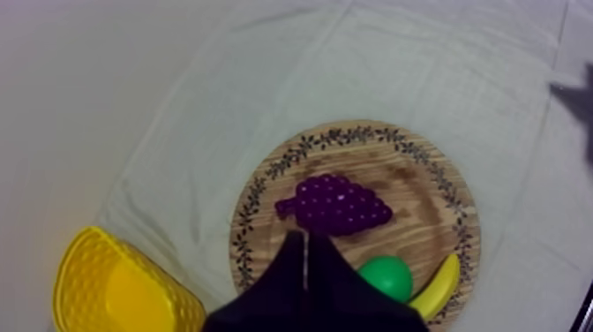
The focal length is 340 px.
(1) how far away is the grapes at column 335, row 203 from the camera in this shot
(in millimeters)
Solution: About 390 millimeters from the camera.
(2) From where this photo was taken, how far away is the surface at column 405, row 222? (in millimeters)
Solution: Roughly 411 millimeters from the viewpoint.
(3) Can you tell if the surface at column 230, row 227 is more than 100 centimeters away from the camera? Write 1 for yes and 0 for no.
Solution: 0
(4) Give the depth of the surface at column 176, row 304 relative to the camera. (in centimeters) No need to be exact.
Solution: I'd say 36 centimeters.
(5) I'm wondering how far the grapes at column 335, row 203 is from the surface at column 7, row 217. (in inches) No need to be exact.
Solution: 19 inches or so.
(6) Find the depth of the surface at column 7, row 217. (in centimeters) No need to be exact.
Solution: Around 38 centimeters.
